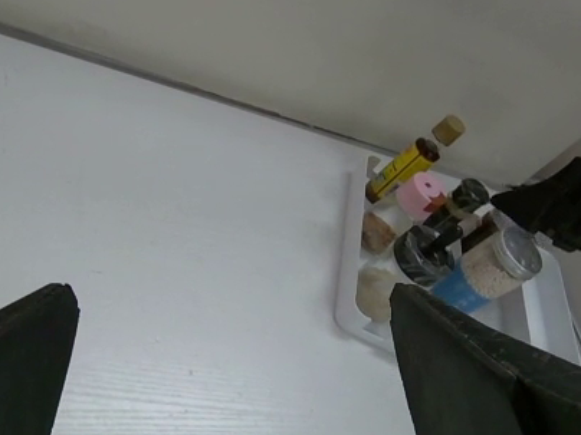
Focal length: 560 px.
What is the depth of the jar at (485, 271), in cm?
59.1
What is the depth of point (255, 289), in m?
0.576
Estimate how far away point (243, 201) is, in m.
0.638
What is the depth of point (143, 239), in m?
0.543
